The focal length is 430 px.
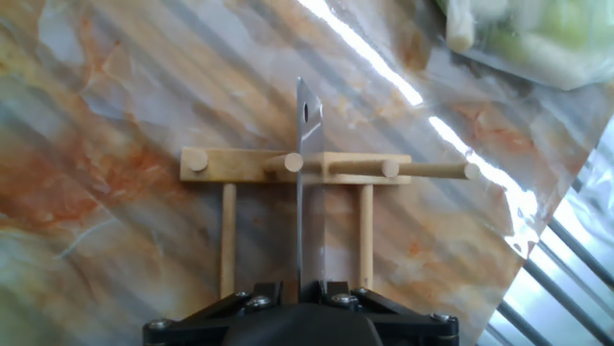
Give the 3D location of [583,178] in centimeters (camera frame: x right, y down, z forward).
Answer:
(22.7, 0.8, 36.1)

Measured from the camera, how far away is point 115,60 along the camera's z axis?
0.274 meters

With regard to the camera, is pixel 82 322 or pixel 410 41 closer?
pixel 82 322

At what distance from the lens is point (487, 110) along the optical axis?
34.0cm

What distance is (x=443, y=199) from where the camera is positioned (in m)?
0.329

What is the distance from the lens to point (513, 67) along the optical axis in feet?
1.026

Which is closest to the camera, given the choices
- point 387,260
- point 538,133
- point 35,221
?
point 35,221

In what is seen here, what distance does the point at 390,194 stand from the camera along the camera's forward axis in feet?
1.045

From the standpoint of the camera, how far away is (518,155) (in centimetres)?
34.6

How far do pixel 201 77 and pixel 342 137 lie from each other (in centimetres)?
10.5

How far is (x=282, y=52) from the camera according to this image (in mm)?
301

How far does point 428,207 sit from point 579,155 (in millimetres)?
145

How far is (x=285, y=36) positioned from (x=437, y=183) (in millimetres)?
156

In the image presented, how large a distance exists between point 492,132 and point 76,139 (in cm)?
29.6

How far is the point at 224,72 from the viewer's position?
291 millimetres

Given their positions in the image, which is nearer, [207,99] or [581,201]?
[207,99]

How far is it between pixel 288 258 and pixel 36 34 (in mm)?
210

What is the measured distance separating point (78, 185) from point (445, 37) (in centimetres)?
27.7

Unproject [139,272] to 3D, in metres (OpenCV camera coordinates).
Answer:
(-0.107, 0.065, 0.275)

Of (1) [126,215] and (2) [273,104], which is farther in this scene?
(2) [273,104]

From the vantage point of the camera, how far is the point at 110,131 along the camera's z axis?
0.894ft

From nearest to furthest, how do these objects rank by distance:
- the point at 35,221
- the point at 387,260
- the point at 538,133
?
the point at 35,221 < the point at 387,260 < the point at 538,133

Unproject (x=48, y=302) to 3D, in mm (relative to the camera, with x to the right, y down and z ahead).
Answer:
(-157, 80, 262)
